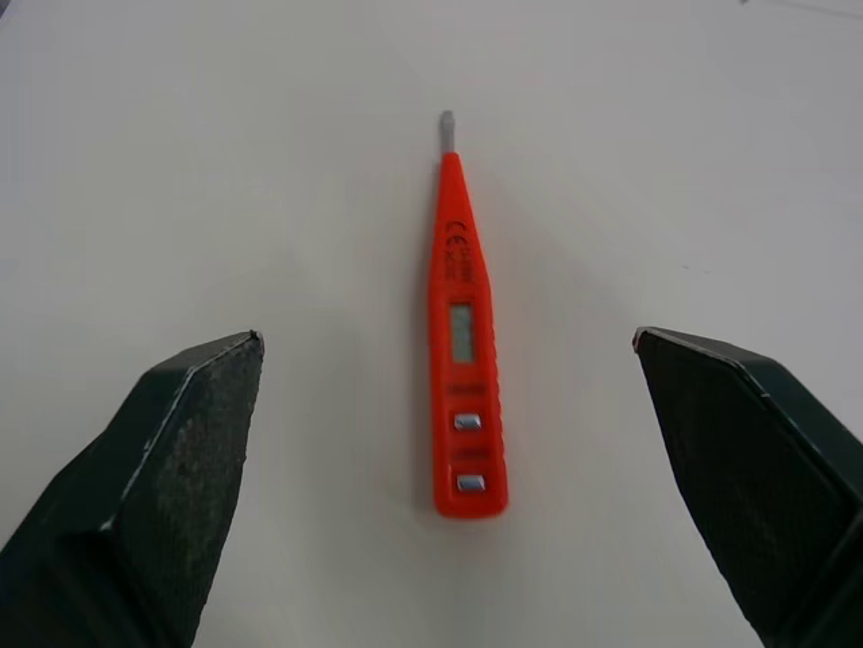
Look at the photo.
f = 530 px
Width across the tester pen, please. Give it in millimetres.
16 mm

